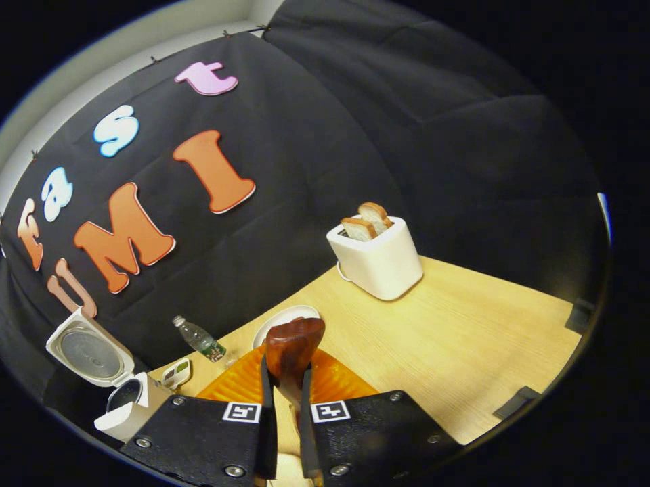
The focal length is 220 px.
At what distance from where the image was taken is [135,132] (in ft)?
1.384

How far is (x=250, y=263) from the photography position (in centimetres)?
66.6

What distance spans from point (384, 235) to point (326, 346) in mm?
275

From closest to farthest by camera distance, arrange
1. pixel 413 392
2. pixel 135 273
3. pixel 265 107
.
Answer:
1. pixel 413 392
2. pixel 135 273
3. pixel 265 107

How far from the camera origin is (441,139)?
511 millimetres

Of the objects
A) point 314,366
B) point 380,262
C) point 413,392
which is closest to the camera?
point 314,366

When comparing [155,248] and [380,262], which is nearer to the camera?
[380,262]

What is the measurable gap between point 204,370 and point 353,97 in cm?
114.5

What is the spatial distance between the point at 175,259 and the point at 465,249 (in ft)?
3.274

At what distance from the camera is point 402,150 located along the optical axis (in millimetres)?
646

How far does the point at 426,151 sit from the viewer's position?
0.580 m

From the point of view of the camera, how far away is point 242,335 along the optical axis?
589 millimetres

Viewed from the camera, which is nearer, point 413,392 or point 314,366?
point 314,366

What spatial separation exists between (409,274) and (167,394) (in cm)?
64.7

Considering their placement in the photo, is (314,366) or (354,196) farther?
(354,196)

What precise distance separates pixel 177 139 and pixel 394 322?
0.821 meters

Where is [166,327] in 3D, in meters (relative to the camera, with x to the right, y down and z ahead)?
(-0.560, 0.355, 0.578)

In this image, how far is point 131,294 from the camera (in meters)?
0.508

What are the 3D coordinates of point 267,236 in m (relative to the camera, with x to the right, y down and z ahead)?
(-0.184, -0.026, 0.675)

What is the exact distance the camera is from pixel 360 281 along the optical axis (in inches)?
19.62

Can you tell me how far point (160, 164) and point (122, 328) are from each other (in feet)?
2.412

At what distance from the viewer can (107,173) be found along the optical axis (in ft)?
1.329

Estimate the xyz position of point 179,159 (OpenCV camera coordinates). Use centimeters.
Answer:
(-43.8, -31.0, 51.9)
